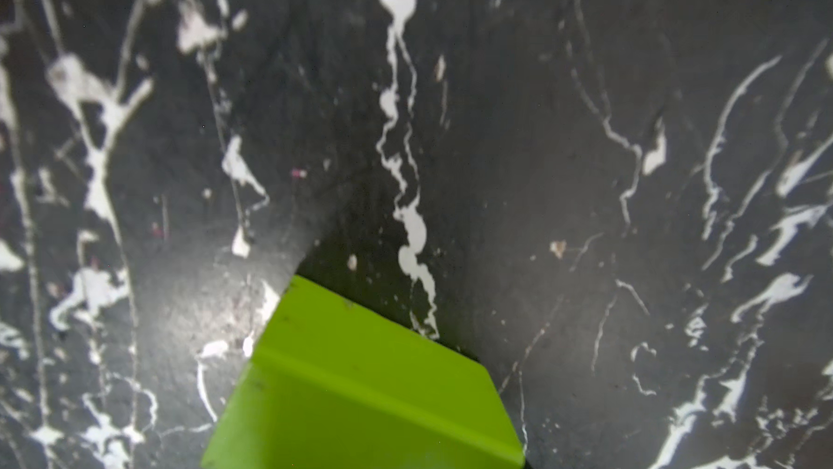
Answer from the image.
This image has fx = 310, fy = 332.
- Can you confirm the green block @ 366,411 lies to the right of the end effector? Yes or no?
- No.
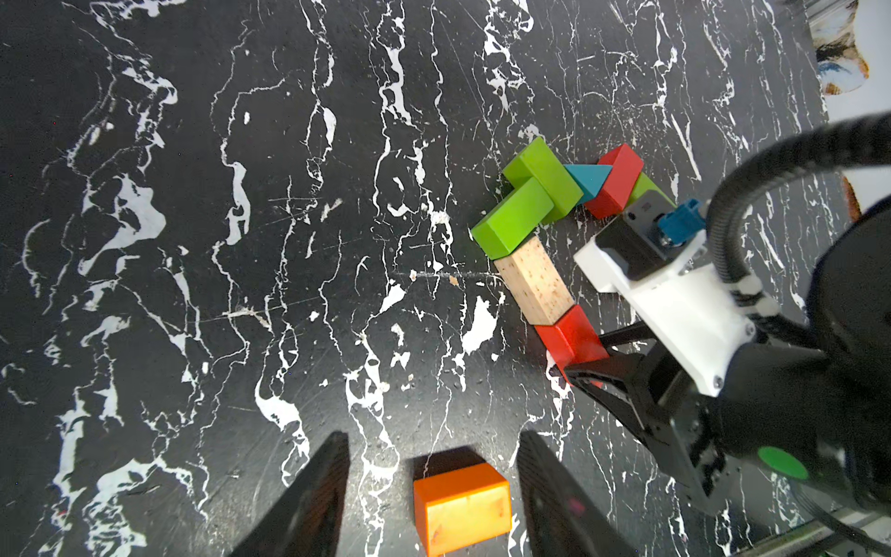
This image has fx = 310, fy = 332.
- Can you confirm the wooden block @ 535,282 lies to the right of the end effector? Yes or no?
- Yes.
